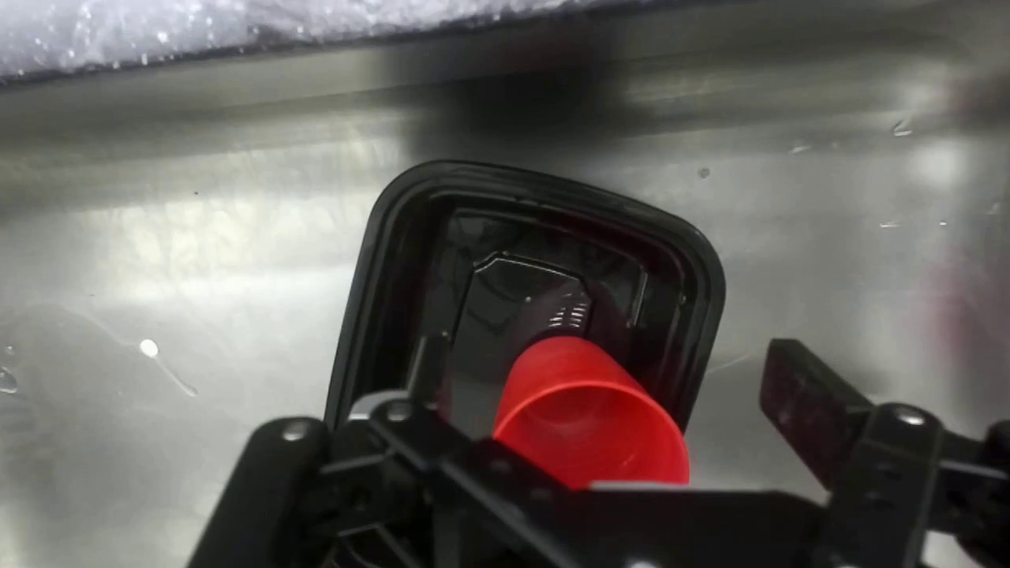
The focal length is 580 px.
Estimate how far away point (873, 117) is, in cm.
25.7
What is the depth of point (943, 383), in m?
0.267
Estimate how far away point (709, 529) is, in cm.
8.7
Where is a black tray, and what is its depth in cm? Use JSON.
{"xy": [514, 257], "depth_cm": 28.5}
